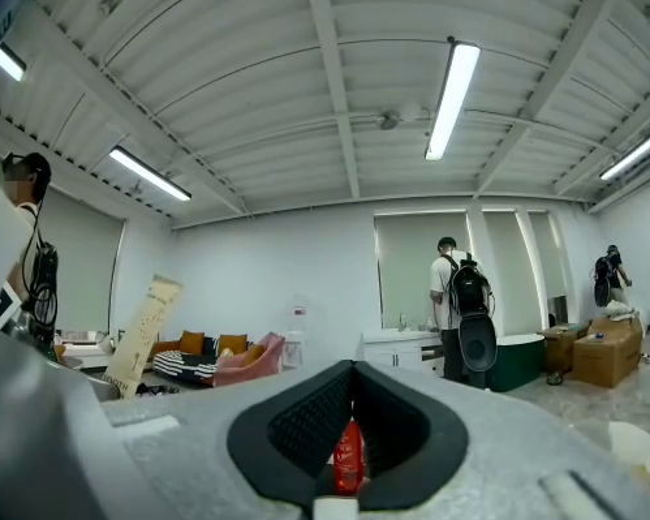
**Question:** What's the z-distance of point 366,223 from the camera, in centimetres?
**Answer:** 285.6 cm

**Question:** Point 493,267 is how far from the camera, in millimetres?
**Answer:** 2264 mm

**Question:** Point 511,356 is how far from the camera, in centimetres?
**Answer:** 143.9 cm

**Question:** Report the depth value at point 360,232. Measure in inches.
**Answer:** 111.7 in

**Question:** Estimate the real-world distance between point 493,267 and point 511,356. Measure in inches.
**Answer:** 53.1 in

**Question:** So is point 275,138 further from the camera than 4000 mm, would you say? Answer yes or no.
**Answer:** No

